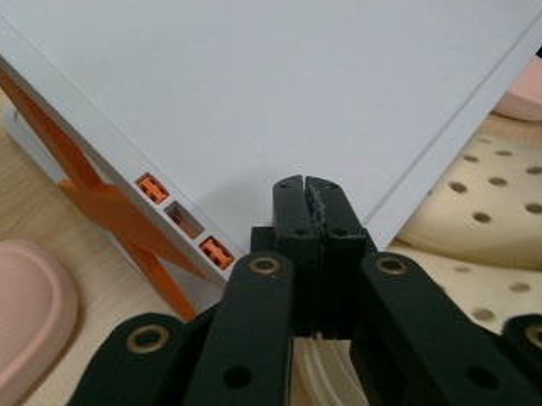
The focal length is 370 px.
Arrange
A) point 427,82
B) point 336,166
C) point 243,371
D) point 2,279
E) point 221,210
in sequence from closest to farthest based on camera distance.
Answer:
point 243,371
point 221,210
point 336,166
point 427,82
point 2,279

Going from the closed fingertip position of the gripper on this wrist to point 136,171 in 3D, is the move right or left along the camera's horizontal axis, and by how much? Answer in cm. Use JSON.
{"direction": "left", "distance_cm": 4.8}

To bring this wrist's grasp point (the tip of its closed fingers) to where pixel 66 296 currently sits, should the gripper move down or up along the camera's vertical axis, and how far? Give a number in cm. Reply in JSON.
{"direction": "down", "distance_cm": 5.1}

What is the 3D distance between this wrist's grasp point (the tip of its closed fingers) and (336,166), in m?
0.024

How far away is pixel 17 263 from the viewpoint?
0.218 meters

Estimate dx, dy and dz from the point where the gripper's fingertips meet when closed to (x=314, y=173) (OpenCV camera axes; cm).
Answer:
(0.4, -1.5, -0.3)

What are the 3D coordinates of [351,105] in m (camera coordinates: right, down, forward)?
(0.029, -0.036, 0.135)

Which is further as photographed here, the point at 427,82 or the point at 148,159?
the point at 427,82

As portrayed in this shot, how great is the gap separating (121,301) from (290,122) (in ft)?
0.622

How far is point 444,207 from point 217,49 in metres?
0.146

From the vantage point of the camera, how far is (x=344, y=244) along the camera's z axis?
78 millimetres

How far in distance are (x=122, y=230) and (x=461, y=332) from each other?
0.518 feet

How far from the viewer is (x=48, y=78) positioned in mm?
113

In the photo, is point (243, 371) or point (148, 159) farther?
point (148, 159)

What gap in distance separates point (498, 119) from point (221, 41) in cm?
39.2

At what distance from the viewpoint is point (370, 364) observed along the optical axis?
7.3cm

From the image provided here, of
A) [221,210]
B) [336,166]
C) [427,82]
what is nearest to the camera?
[221,210]

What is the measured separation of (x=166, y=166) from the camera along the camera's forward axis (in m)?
0.111

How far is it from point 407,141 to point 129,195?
9.7 centimetres

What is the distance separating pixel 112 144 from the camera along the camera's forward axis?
108 millimetres

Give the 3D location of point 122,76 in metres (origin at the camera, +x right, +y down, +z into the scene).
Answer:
(-0.049, -0.042, 0.120)

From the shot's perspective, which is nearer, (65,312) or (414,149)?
(414,149)

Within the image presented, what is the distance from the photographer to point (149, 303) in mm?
253

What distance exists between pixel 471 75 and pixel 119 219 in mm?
166

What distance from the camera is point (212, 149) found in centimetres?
11.7

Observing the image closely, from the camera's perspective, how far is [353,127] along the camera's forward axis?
0.131 m

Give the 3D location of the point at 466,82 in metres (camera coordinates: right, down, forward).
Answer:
(0.080, -0.050, 0.151)
